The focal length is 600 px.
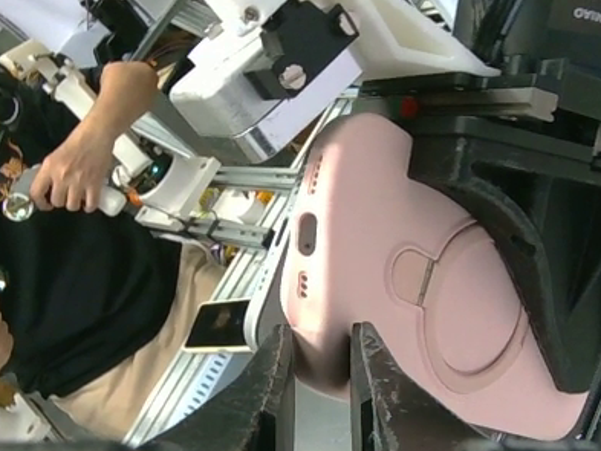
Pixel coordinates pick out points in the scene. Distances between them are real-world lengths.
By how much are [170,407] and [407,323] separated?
0.724 m

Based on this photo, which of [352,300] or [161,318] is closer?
[352,300]

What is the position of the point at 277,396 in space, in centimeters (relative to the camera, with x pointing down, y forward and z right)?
(2.7, 9.4, -0.4)

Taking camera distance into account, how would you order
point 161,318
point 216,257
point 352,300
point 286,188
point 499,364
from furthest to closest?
point 161,318, point 216,257, point 286,188, point 499,364, point 352,300

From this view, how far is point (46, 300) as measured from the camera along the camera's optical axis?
3.445ft

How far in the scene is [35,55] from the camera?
42.05 inches

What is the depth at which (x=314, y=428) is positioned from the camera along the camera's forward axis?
2.105ft

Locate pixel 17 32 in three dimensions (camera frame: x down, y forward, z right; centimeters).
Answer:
(-91.2, 294.3, -134.2)

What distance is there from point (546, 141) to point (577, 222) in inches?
1.76

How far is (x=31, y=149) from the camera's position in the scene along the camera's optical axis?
1034 mm

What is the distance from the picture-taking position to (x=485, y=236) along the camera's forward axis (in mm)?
187

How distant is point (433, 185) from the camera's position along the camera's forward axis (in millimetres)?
170

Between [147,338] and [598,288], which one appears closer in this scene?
[598,288]

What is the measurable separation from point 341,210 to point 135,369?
0.959 meters

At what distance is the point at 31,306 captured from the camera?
1034 mm

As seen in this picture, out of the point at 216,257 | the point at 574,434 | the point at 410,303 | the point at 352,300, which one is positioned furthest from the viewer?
the point at 216,257

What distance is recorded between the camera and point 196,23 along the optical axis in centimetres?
243.6

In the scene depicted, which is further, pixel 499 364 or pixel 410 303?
pixel 499 364

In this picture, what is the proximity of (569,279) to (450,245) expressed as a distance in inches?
1.92

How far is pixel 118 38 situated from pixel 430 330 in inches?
85.79

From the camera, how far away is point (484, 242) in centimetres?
18.7

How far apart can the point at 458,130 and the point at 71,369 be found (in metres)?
1.054

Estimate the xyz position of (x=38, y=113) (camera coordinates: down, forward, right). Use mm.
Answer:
(-191, 1062, -450)
